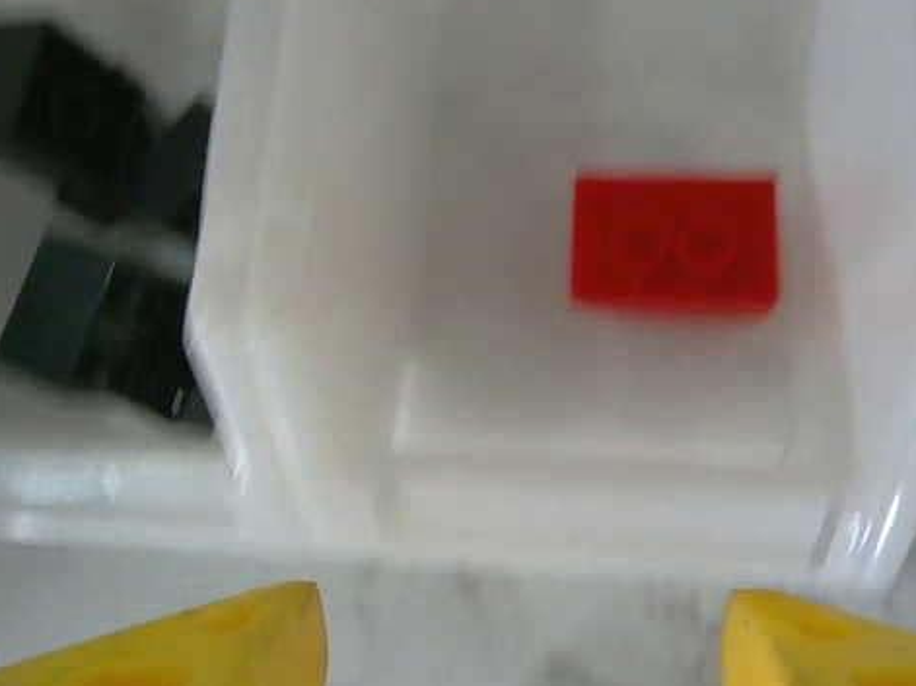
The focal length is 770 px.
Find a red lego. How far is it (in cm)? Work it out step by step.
Pixel: (664, 245)
Edges: (572, 243), (776, 243)
Span in the image = 776 - 572 = 204 px
Physical span: about 4.7 cm
Distance from the camera = focal length * physical span / span in the image = 770 * 4.7 / 204 = 17.7 cm
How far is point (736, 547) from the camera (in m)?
0.15
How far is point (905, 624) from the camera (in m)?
0.18
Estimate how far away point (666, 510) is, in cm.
14.9
